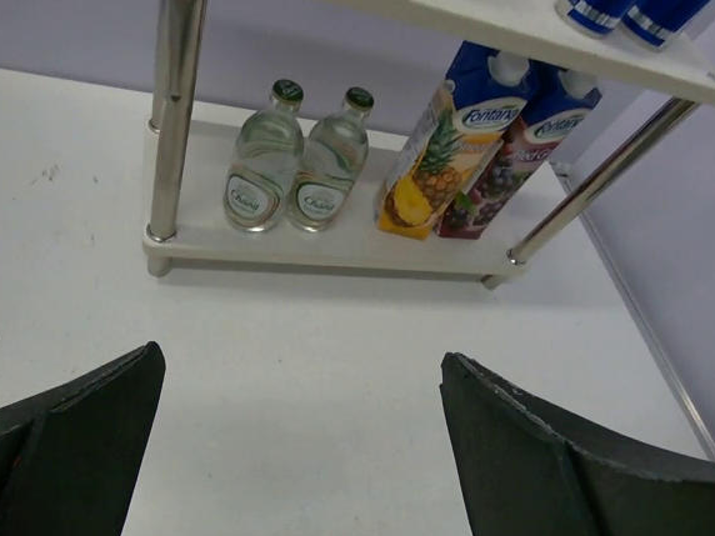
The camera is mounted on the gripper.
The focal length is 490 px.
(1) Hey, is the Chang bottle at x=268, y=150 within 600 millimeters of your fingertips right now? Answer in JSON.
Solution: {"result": true}
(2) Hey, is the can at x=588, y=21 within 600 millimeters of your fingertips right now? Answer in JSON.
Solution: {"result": true}
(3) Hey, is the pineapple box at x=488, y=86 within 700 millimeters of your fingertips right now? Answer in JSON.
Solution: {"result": true}
